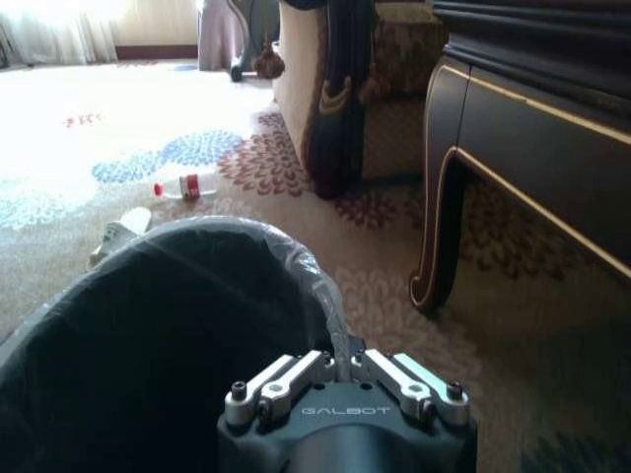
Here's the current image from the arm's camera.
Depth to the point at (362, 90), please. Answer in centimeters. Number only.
98.6

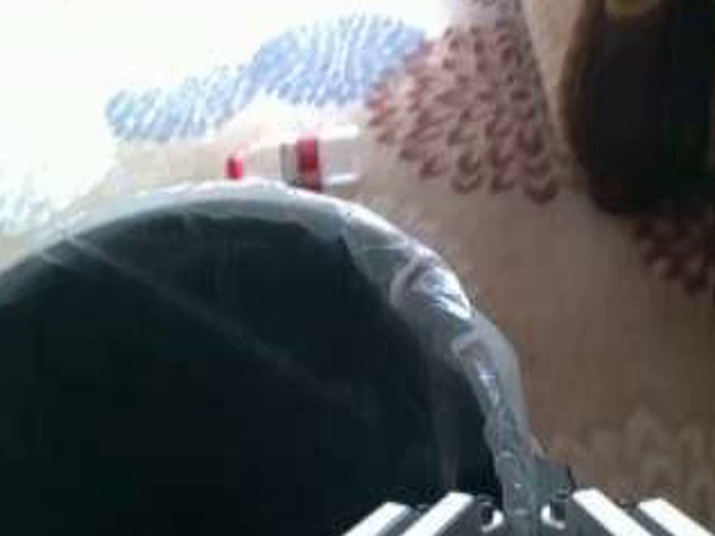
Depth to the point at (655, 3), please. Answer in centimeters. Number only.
88.8

